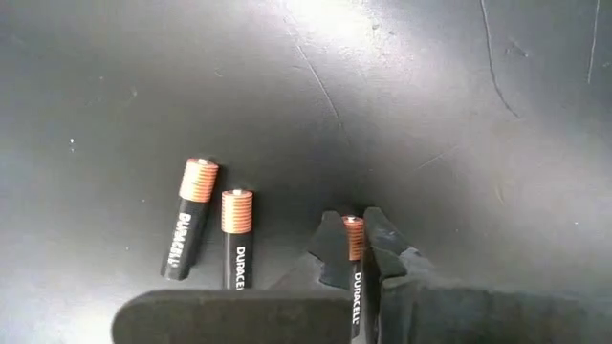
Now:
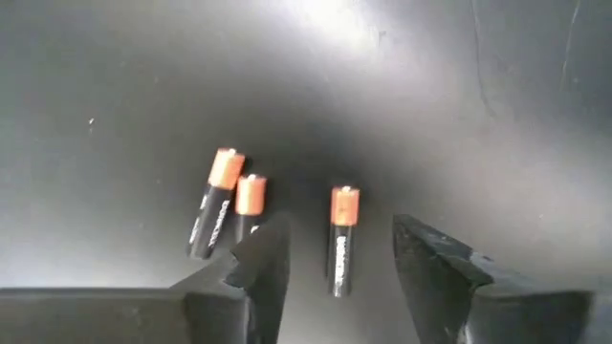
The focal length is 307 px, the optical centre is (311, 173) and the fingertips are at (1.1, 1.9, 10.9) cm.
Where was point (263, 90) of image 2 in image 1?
[245, 96]
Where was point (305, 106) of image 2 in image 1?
[293, 111]
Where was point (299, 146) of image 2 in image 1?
[287, 155]
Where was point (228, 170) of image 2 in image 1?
[200, 181]
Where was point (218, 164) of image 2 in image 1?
[189, 176]
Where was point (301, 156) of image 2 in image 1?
[290, 165]
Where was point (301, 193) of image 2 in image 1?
[293, 207]
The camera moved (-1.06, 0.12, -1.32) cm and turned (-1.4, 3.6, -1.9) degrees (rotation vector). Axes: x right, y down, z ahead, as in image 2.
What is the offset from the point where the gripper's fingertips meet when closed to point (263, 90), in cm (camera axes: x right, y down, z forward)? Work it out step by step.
Same point in image 1: (245, 96)
Lens distortion: small
With the camera's turn undone = (245, 96) rotated by (1.4, -3.6, 1.9) degrees = (227, 84)
Shift in x = 227 − 263 = -36 px
Pixels from centre = 227 − 311 = -84 px
Depth = (focal length × move right − pixels from centre × move ahead) ÷ shift = (307 × (-1.06) − (-84) × (-1.32)) ÷ (-36) = (-325.42 − 110.88) ÷ (-36) = -436.3 ÷ (-36) = 12.1 cm
Right of the camera = (x − centre x) × depth ÷ focal length = (263 − 311) × 12.1 ÷ 307 = -1.9 cm
Down from the camera = (y − centre y) × depth ÷ focal length = (90 − 173) × 12.1 ÷ 307 = -3.3 cm
Offset = (right, down, depth) − fingertips = (-1.9, -3.3, 12.1) − (1.1, 1.9, 10.9) = (-3.0, -5.2, 1.2) cm
Between the fingers? no
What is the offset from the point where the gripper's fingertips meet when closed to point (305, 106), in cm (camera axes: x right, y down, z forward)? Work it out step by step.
Same point in image 1: (293, 111)
Lens distortion: small
With the camera's turn undone = (293, 111) rotated by (1.4, -3.6, 1.9) degrees = (276, 102)
Shift in x = 276 − 305 = -29 px
Pixels from centre = 276 − 311 = -35 px
Depth = (focal length × move right − pixels from centre × move ahead) ÷ shift = (307 × (-1.06) − (-35) × (-1.32)) ÷ (-29) = (-325.42 − 46.2) ÷ (-29) = -371.62 ÷ (-29) = 12.8 cm
Right of the camera = (x − centre x) × depth ÷ focal length = (305 − 311) × 12.8 ÷ 307 = -0.3 cm
Down from the camera = (y − centre y) × depth ÷ focal length = (106 − 173) × 12.8 ÷ 307 = -2.8 cm
Offset = (right, down, depth) − fingertips = (-0.3, -2.8, 12.8) − (1.1, 1.9, 10.9) = (-1.4, -4.7, 1.9) cm
Between the fingers? no
